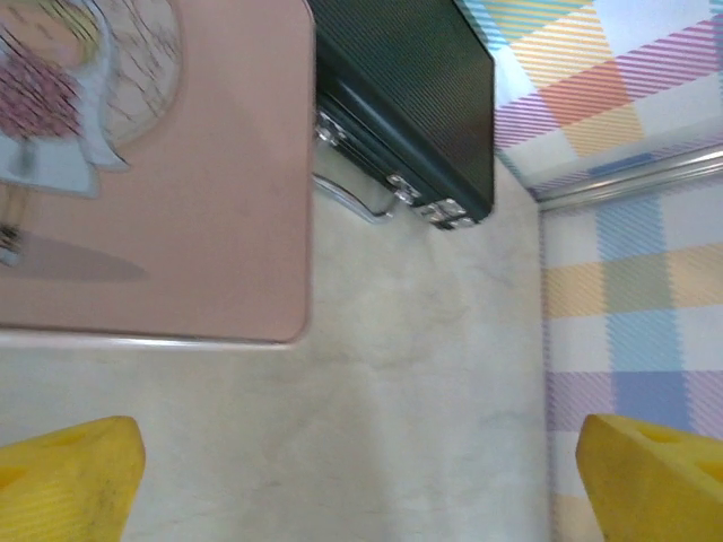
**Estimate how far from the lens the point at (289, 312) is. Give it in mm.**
184 millimetres

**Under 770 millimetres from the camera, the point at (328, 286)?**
yes

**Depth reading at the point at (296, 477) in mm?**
279 millimetres

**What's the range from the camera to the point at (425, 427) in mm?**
395 millimetres

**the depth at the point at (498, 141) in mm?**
652 millimetres

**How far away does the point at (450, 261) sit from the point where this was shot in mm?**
475 millimetres

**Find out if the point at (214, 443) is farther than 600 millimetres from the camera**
no

